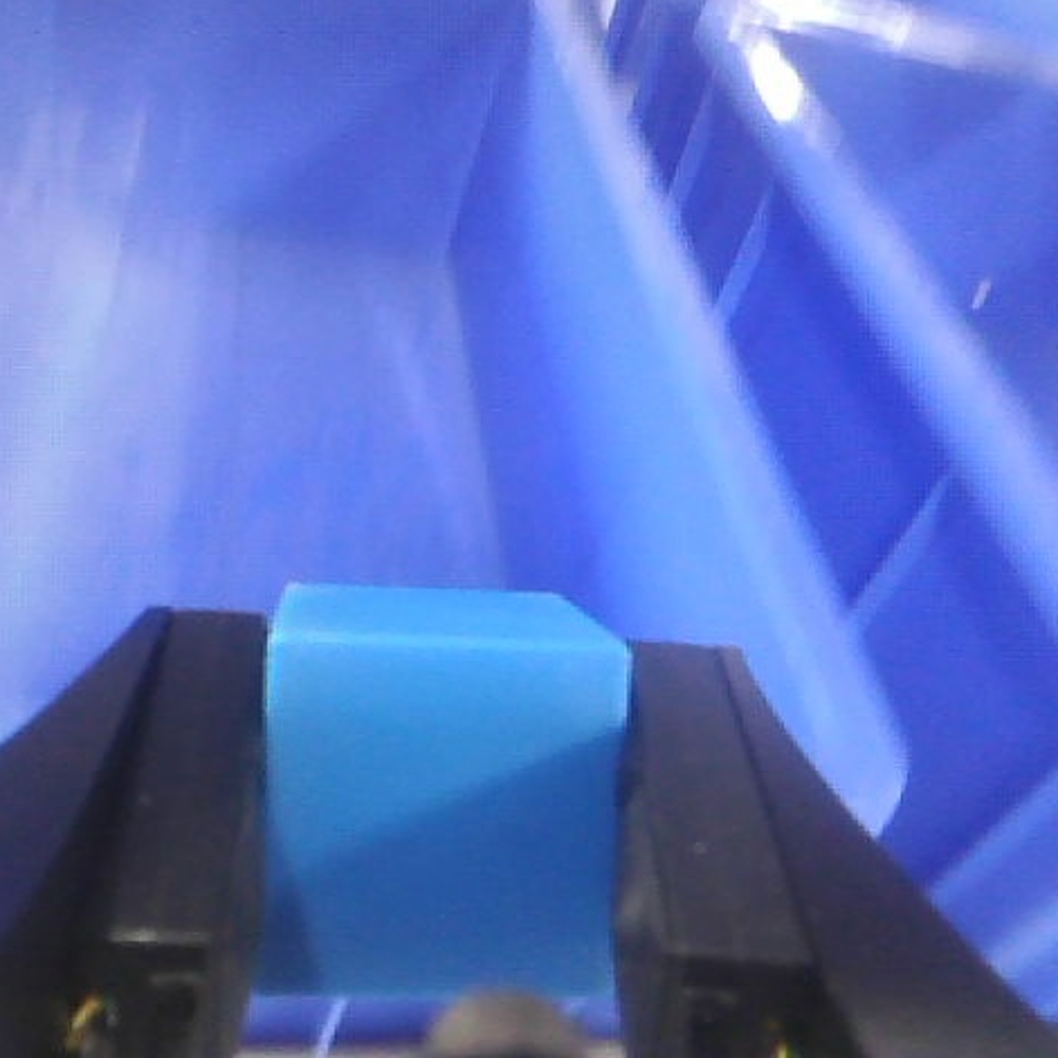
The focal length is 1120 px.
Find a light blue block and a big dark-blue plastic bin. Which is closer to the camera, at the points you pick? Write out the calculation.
Light blue block: at (448, 722), depth: about 9.9 cm
Big dark-blue plastic bin: at (183, 293), depth: about 58.1 cm
Depths: 9.9 < 58.1
Answer: light blue block
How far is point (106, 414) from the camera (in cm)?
50.3
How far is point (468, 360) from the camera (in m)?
0.585
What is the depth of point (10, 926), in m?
0.063
